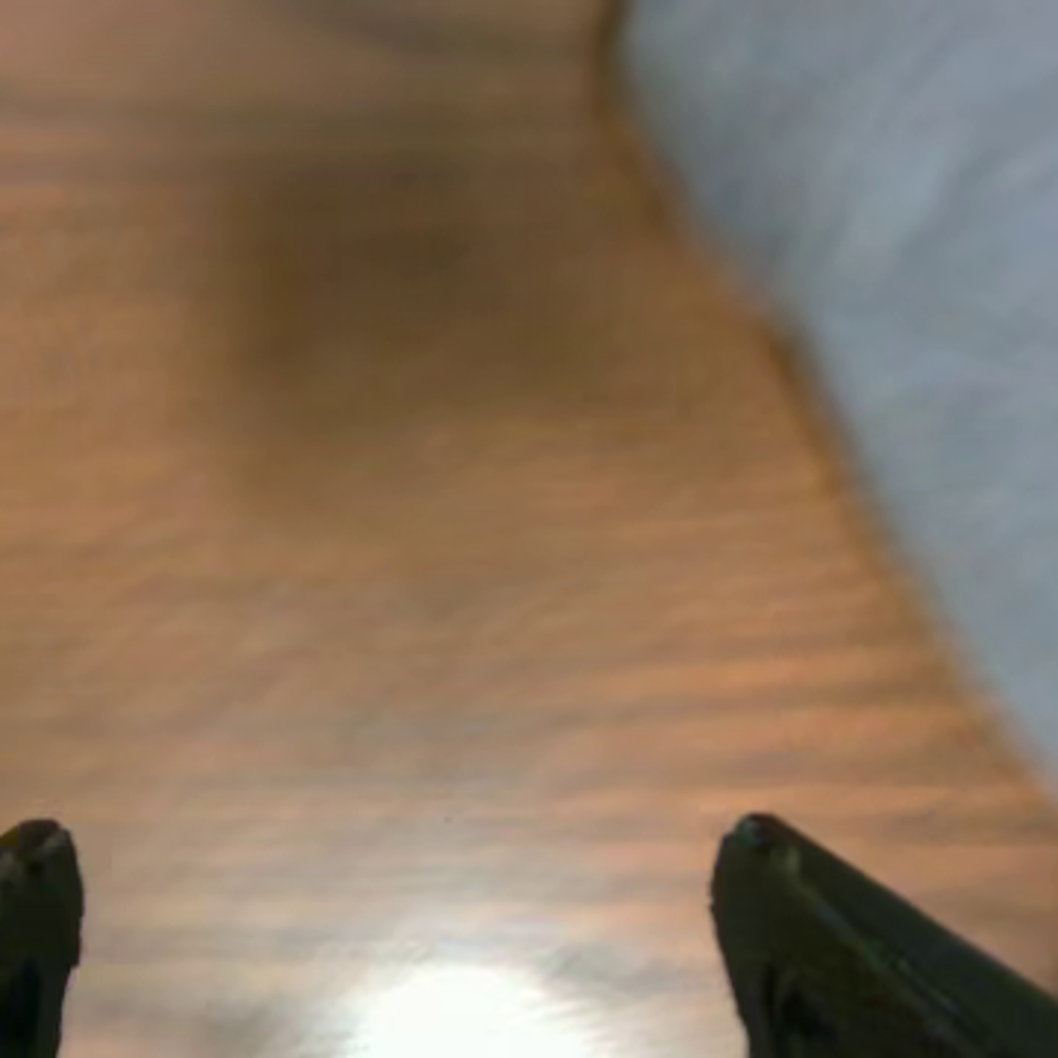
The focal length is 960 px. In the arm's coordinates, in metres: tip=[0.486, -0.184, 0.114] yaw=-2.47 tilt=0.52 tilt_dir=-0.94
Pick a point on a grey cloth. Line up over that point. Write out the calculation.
Grey cloth: at (1012, 180)
Going straight down, the gripper lands at: (384, 712)
Gap right in the picture ~ 0.145 m
Gap up in the picture ~ 0.124 m
Picture right, in the arm's axes = (cos(yaw), sin(yaw)) = (cos(-2.47), sin(-2.47)) = (-0.783, -0.622)
Picture up, in the arm's axes = (-sin(yaw), cos(yaw)) = (0.622, -0.783)
Move = gap right * picture right + gap up * picture up = 0.145 * (-0.783, -0.622) + 0.124 * (0.622, -0.783) = (-0.036, -0.187) m
New position = tip + move = (0.486, -0.184) + (-0.036, -0.187) = (0.450, -0.371) m
Length of the move = sqrt((-0.036)**2 + (-0.187)**2) = 0.190 m
Lined up to begin with (within 0.02 m)? 0.190 >= 0.02, so no
